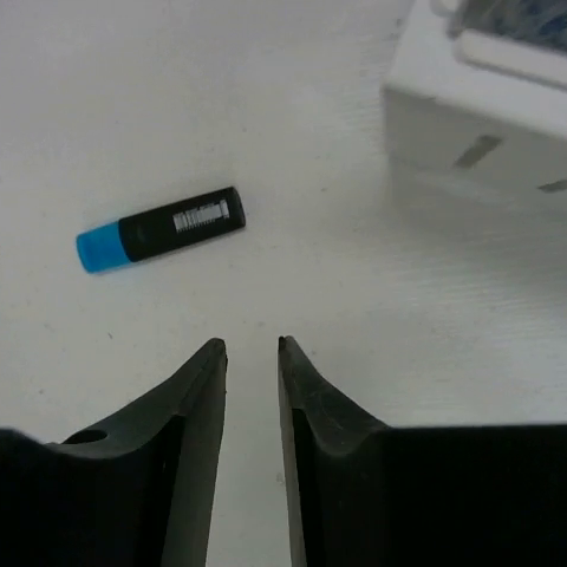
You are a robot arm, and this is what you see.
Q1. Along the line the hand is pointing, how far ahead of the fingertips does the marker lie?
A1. 4.4 inches

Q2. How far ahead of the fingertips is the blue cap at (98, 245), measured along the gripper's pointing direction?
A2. 4.5 inches

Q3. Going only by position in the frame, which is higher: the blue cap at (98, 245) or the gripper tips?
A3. the blue cap at (98, 245)

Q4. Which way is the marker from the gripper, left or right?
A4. left

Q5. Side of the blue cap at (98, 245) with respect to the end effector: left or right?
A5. left

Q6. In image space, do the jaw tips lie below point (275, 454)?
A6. no

